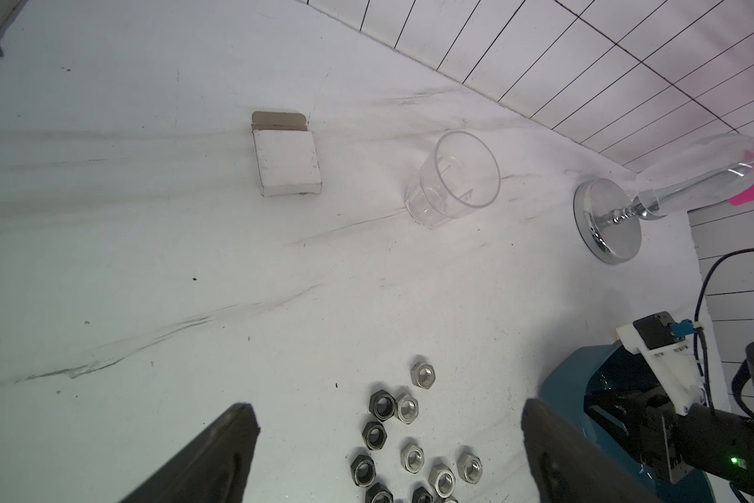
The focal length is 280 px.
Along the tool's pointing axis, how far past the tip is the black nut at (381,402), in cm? Approx. 13.2 cm
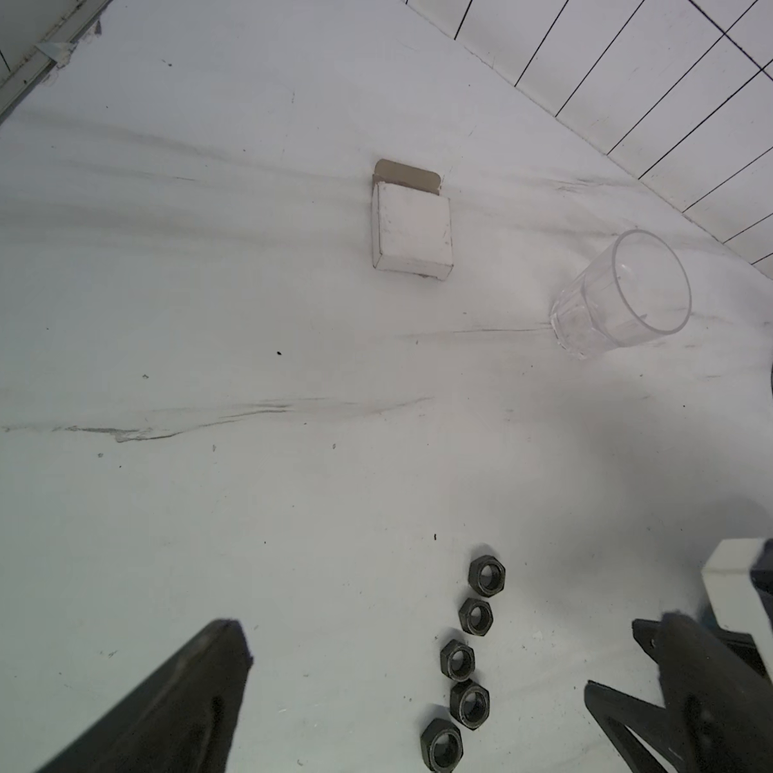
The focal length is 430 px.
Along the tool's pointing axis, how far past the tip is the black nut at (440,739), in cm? Approx. 9.2 cm
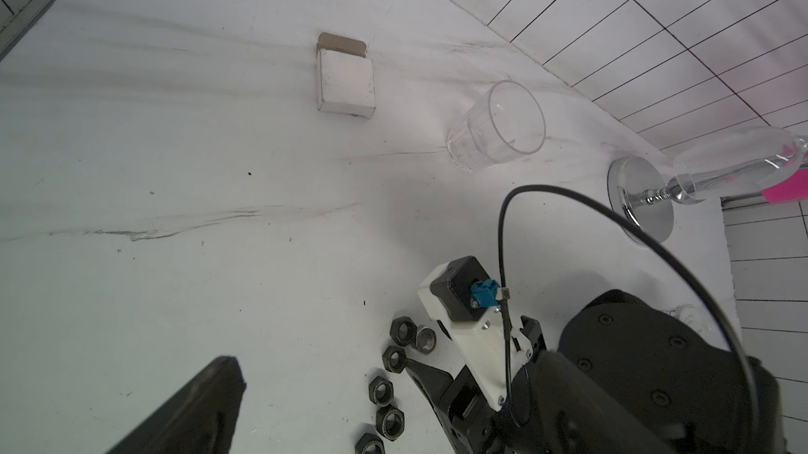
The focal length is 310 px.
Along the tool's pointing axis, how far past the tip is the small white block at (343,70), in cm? Approx. 30.2 cm
